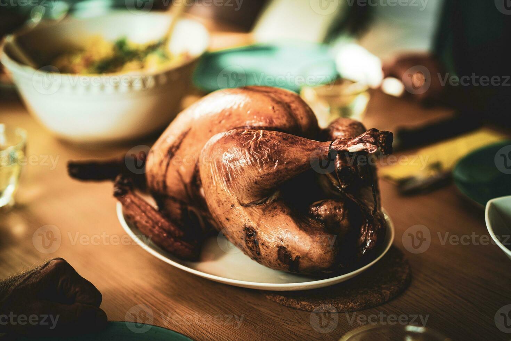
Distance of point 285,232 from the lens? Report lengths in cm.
55.5 cm
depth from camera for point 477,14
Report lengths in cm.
97.7 cm
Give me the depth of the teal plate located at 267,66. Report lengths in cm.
102.1 cm
